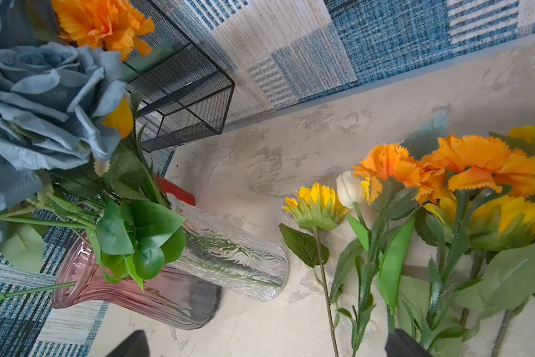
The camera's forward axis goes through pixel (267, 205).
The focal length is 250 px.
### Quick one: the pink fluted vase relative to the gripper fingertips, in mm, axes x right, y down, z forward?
(-140, 87, 298)

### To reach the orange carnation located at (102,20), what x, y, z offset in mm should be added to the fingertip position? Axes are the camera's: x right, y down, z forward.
(-130, -184, 104)

